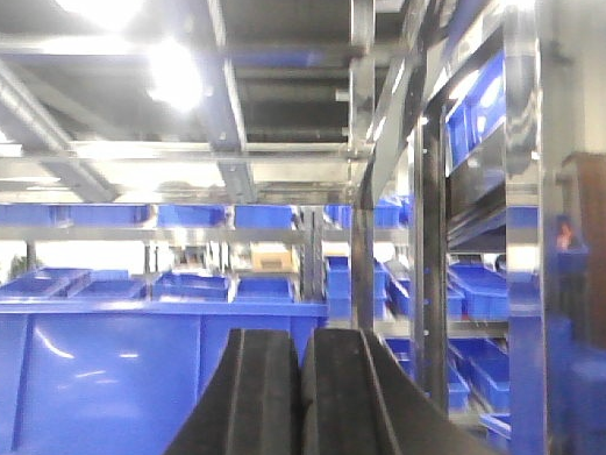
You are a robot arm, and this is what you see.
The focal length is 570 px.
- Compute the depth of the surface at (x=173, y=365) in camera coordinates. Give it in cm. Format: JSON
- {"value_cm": 63.4}
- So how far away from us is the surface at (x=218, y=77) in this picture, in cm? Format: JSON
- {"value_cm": 47.0}
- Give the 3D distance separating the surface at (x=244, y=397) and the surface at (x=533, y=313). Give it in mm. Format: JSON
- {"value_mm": 187}
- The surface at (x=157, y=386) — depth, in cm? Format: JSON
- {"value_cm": 62.9}
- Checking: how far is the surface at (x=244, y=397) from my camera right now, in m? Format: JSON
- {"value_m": 0.087}
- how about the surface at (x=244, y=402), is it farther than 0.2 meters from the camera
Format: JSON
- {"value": false}
